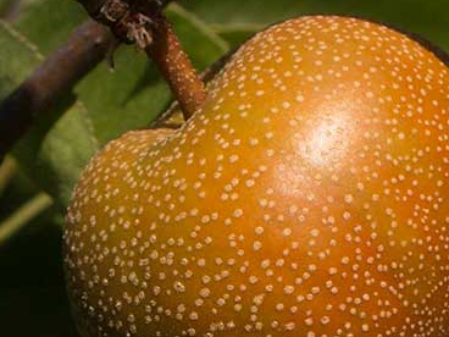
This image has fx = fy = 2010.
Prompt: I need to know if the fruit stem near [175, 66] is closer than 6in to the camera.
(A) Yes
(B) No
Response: B

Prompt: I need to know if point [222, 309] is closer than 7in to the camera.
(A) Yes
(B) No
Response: B

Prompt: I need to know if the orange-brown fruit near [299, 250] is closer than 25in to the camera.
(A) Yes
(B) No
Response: A

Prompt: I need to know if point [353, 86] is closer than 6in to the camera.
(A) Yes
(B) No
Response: B

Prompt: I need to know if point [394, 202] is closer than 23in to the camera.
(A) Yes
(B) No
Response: A

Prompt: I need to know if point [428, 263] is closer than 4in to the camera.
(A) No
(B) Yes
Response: A

